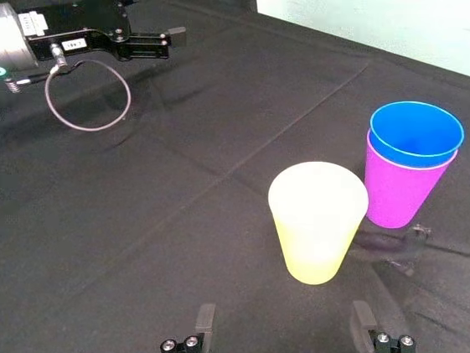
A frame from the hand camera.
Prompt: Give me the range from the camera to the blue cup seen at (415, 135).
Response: 27.0cm

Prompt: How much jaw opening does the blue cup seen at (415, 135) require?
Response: 6.3cm

